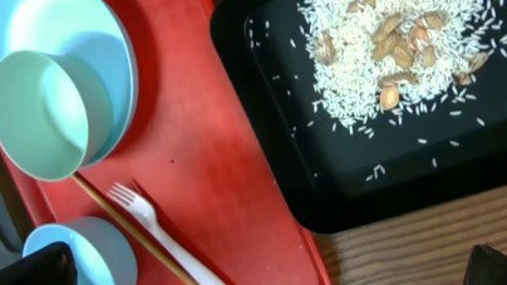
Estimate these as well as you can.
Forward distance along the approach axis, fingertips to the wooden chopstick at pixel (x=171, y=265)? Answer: About 8.8 inches along the axis.
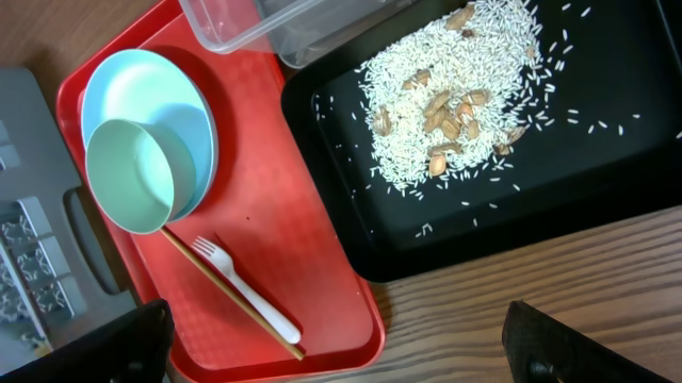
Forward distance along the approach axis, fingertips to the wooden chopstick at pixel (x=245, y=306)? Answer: About 8.9 inches along the axis.
